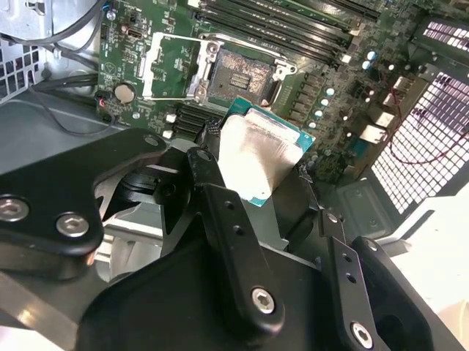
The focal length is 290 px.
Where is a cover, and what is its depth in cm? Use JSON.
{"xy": [149, 69], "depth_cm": 25.0}
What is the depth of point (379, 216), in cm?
27.0
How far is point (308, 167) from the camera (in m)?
0.362
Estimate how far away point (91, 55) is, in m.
0.305
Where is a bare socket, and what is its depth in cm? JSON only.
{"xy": [236, 71], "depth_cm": 29.4}
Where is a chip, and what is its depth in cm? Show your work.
Position in the image: (258, 150)
Endpoints: (220, 134), (287, 173)
Size in pixels = √((287 − 220)² + (173 − 134)²) = 78 px
Actual size ≈ 4.0 cm
Distance from the camera = focal length × actual size / size in pixels = 290 × 4.0 / 78 = 14.9 cm
